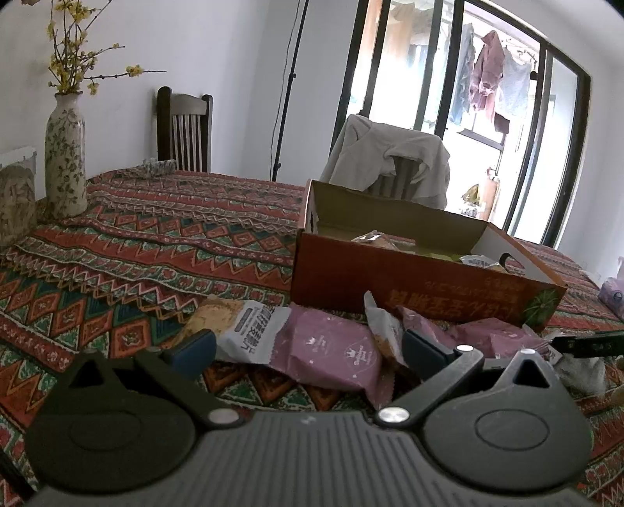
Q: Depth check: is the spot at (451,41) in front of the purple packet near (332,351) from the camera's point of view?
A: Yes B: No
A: B
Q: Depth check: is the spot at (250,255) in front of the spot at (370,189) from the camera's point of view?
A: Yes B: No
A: A
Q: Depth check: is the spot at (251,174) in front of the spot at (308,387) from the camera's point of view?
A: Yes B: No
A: B
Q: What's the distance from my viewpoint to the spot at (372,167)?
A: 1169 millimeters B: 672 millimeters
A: A
